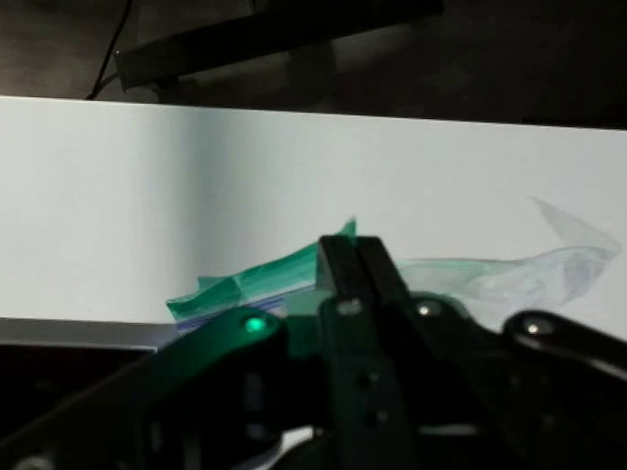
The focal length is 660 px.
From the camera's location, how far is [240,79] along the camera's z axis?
1.288 m

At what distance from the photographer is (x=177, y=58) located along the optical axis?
115.0 centimetres

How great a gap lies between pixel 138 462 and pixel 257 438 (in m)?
0.039

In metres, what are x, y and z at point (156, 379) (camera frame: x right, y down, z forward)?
(-0.025, 0.023, 0.103)

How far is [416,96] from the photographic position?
53.53 inches

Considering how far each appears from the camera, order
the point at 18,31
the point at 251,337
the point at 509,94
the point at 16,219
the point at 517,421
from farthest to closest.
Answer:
the point at 509,94 → the point at 18,31 → the point at 16,219 → the point at 251,337 → the point at 517,421

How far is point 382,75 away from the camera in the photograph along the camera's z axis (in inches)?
53.07

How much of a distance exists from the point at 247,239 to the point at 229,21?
0.819 m

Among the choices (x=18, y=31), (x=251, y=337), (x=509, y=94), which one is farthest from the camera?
(x=509, y=94)

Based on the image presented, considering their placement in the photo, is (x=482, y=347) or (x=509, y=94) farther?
(x=509, y=94)

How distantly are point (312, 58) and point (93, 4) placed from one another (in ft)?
1.460

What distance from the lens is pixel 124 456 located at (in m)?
0.088

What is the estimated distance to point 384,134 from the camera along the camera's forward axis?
1.553ft

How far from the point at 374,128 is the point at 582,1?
1.151 metres

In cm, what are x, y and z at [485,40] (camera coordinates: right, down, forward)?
(34.4, -39.6, 138.7)

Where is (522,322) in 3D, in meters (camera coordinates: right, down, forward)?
(0.038, 0.016, 0.128)

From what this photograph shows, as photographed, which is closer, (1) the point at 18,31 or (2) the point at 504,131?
(2) the point at 504,131

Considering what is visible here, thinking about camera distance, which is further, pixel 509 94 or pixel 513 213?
pixel 509 94

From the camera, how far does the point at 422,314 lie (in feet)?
0.428

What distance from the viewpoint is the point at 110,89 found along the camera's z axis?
1.227m

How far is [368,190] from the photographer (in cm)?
47.1

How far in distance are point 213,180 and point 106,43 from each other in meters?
0.908

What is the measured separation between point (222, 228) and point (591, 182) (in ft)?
0.862
